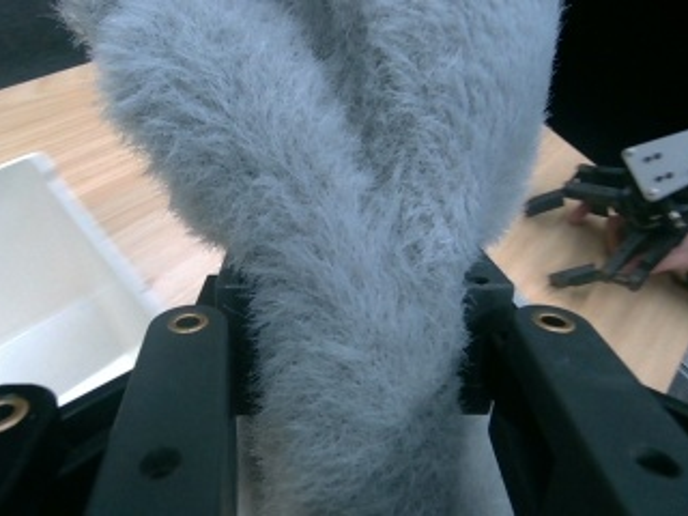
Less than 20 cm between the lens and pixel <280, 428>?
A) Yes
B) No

A) Yes

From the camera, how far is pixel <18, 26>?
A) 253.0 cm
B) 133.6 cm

B) 133.6 cm

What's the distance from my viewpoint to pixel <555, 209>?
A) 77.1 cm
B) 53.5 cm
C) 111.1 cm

B) 53.5 cm

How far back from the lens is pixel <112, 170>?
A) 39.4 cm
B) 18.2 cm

A) 39.4 cm

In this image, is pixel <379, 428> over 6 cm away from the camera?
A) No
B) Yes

B) Yes

